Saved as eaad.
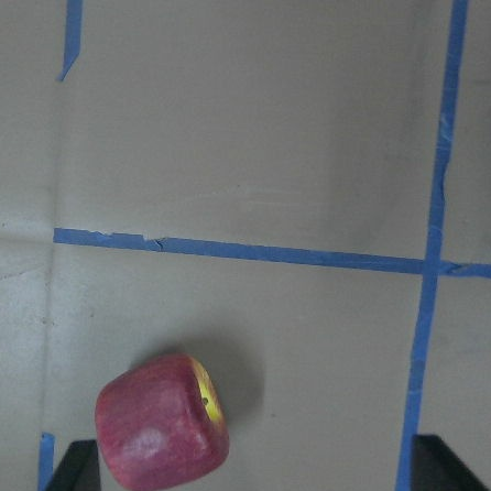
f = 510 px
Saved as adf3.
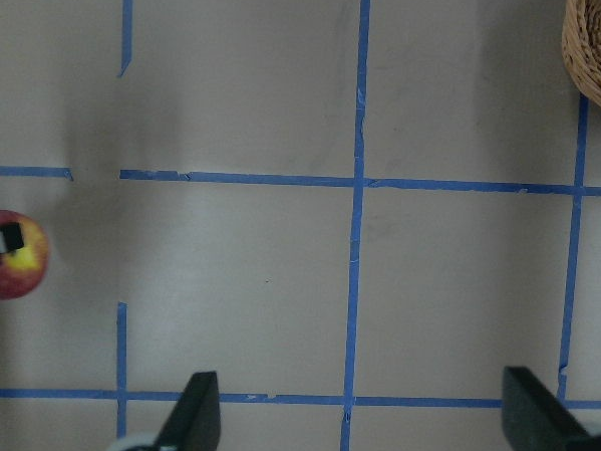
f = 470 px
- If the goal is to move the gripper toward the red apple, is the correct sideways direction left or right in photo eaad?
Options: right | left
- left
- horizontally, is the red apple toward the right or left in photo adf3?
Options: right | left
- left
